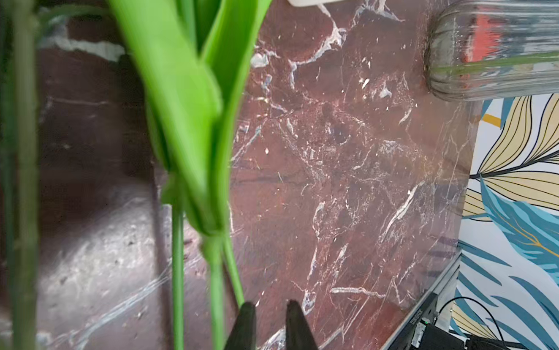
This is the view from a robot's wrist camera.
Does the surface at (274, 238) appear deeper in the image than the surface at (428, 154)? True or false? false
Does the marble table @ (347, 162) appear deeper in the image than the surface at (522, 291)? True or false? false
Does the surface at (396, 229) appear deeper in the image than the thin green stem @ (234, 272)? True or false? true
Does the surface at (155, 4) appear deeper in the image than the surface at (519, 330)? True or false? false
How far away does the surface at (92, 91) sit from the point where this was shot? ~9.7 cm
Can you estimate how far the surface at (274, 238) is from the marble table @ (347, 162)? ~9.2 cm
